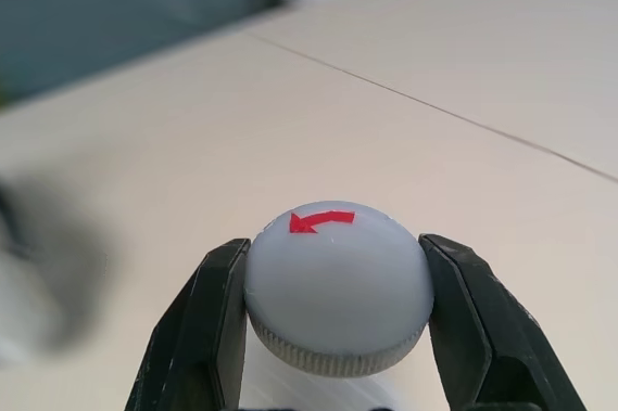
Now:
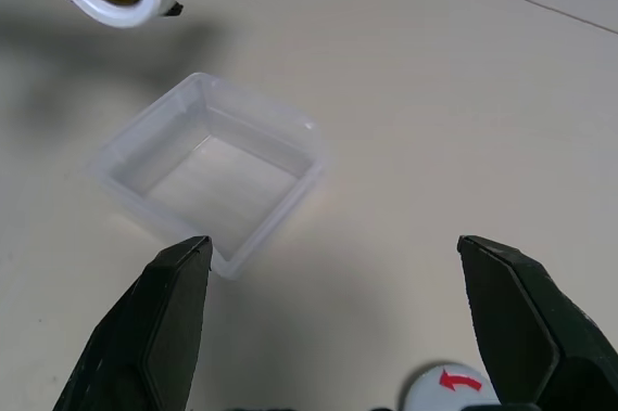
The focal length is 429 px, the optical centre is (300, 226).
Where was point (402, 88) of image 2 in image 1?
hidden
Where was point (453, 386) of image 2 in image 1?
out of view
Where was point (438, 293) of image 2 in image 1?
out of view
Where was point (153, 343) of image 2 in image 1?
on the gripper
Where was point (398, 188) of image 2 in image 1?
out of view
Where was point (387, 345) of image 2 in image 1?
out of view
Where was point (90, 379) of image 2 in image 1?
on the gripper
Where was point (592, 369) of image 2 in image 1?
on the gripper
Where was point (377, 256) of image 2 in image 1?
out of view
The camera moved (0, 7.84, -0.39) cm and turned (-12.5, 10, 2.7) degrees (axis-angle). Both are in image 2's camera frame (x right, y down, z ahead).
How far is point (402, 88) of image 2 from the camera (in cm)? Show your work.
Same point in image 1: hidden, so can't triangulate
Estimated depth ≈ 33.1 cm
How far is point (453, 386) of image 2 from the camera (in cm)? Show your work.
Same point in image 1: out of view, so can't triangulate
Estimated depth ≈ 19.8 cm
